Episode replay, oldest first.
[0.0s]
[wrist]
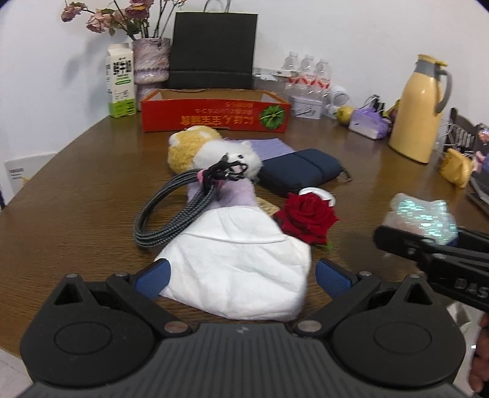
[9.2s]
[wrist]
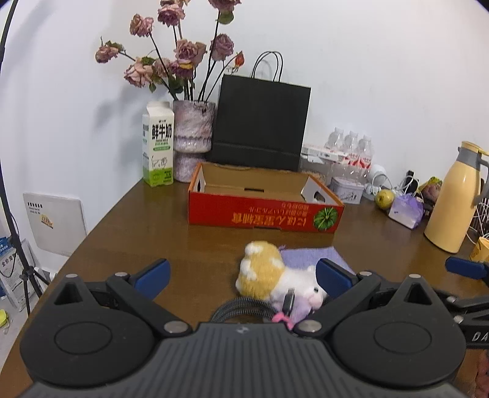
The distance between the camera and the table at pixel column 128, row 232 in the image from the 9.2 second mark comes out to 38.4 cm.
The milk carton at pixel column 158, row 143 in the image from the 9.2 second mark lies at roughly 55.8 cm from the camera.
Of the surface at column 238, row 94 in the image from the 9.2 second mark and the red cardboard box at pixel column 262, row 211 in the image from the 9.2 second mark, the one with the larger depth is the surface at column 238, row 94 in the image from the 9.2 second mark.
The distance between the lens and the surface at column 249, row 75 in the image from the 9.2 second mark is 63.5 cm.
